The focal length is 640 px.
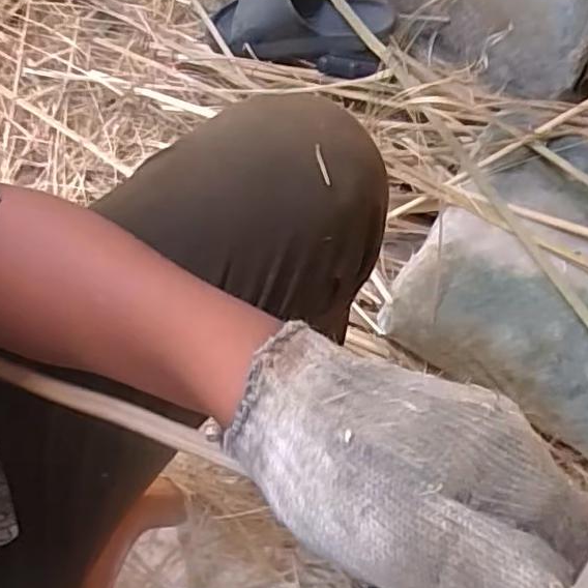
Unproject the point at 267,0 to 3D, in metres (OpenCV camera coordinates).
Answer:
(-0.038, -0.425, 0.890)

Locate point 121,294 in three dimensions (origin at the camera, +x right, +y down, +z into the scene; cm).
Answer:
(-7.7, 0.0, 28.6)

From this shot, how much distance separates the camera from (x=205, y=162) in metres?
0.36

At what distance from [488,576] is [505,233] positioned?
562 millimetres

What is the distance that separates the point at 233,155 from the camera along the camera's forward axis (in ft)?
1.17

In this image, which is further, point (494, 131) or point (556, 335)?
point (494, 131)

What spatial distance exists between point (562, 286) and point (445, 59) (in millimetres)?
446

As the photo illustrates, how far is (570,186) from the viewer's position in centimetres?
72.1

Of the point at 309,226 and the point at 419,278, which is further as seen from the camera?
the point at 419,278

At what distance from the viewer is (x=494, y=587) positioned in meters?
0.20

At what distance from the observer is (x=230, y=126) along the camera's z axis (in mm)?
357

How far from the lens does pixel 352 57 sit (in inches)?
34.61

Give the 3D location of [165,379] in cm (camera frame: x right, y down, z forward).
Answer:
(-5.5, 3.6, 28.0)

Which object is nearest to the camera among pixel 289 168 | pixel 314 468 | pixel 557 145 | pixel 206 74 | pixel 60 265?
pixel 314 468

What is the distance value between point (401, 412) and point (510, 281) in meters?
0.50

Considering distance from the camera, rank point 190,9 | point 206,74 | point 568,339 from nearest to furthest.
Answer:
point 568,339 < point 206,74 < point 190,9

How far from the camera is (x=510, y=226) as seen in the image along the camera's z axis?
2.366 ft

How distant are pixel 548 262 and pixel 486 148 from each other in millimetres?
148

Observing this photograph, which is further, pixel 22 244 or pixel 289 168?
pixel 289 168

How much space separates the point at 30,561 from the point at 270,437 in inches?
10.17

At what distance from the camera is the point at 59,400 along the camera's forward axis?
0.35 metres

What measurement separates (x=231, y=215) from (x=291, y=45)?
60.6cm

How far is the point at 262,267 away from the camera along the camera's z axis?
36.0 cm
